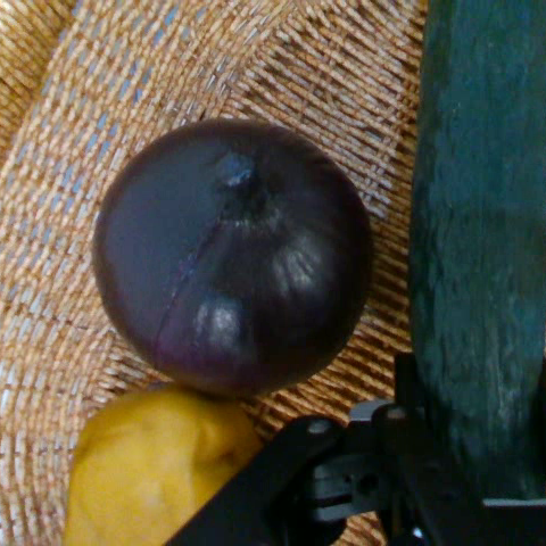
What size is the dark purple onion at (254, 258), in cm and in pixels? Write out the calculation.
Real size ≈ 7.7 cm
Endpoints: (93, 258), (371, 258)
Apparent size = 371 - 93 = 278 px
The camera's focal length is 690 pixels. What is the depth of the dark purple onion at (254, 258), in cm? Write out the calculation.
Depth = focal length · real size / apparent size = 690 · 7.7 / 278 = 19.1 cm
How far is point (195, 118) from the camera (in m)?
0.250
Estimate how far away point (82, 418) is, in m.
0.252
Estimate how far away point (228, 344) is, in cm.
18.4
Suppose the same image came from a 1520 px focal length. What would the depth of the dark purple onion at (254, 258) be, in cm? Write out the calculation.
Depth = focal length · real size / apparent size = 1520 · 7.7 / 278 = 42.1 cm
